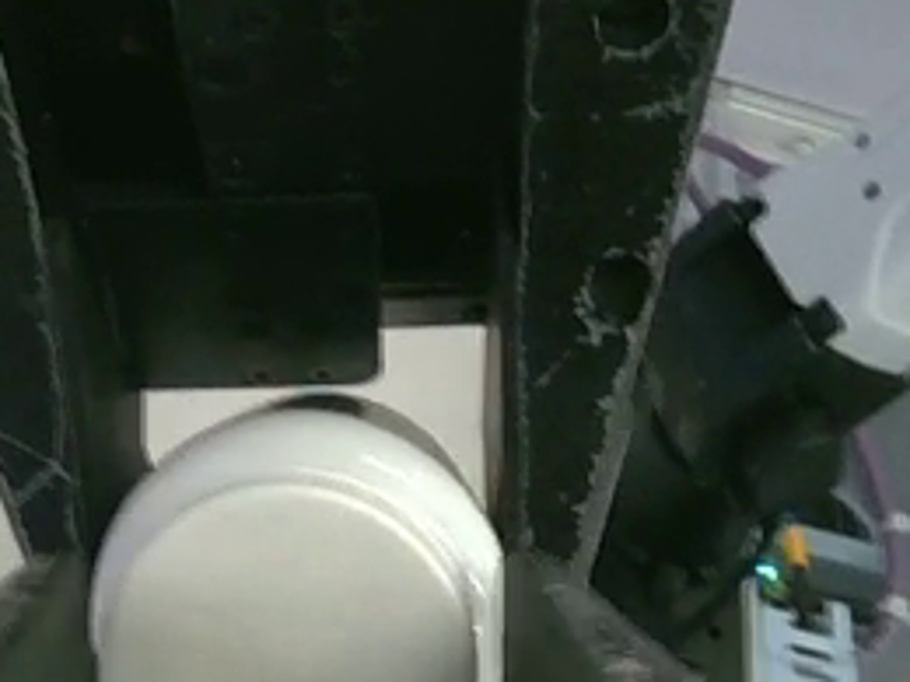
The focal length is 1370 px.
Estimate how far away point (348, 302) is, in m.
0.19
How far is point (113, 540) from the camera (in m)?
0.15
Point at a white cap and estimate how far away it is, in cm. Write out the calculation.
Location: (299, 596)
Endpoints: (92, 631), (498, 631)
Apparent span = 498 - 92 = 406 px
True span: about 4.2 cm
Distance = focal length * true span / apparent span = 1370 * 4.2 / 406 = 14.2 cm
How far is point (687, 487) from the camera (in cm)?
47.9
